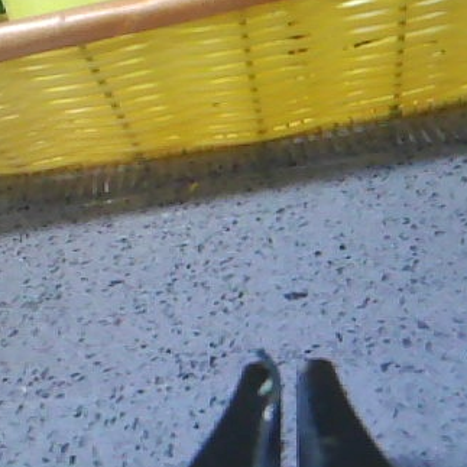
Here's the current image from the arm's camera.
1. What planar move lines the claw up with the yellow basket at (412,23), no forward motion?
right: 1.5 inches, up: 2.0 inches
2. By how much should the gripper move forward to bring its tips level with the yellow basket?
4.3 inches
